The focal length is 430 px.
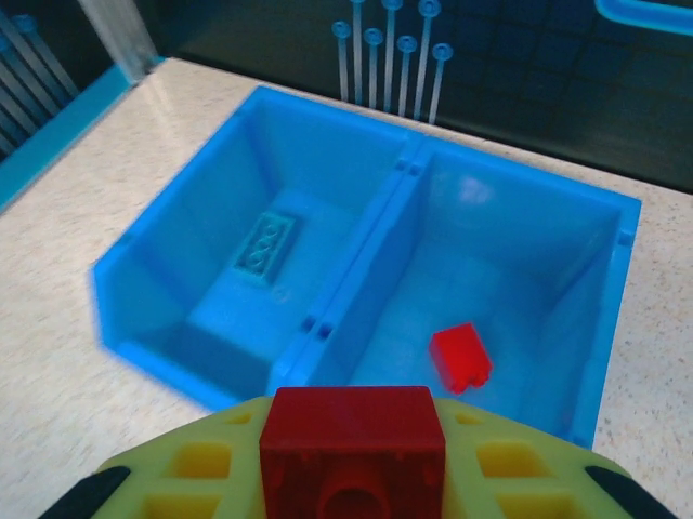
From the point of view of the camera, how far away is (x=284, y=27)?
1.557 feet

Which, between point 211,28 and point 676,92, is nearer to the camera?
point 676,92

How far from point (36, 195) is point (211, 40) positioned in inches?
11.01

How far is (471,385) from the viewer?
1.068ft

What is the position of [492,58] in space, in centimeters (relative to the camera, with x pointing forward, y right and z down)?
(40.1, 13.7, -19.6)

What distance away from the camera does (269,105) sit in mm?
354

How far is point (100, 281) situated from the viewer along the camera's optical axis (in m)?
0.274

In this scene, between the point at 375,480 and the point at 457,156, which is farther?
the point at 457,156

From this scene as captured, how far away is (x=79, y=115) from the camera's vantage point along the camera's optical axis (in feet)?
1.794

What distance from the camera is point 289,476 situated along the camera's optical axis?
6.4 cm

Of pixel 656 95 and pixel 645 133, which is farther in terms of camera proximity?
pixel 645 133

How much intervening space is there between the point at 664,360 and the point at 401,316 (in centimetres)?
21.2

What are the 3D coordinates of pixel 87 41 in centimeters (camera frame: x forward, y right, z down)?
(54.5, -33.9, -28.9)

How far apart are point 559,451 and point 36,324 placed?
44.4cm

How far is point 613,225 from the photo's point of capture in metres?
0.279

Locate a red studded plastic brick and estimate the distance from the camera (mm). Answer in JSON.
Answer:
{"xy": [352, 434], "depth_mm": 65}

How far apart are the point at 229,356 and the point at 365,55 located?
1.122ft

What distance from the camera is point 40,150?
1.681ft
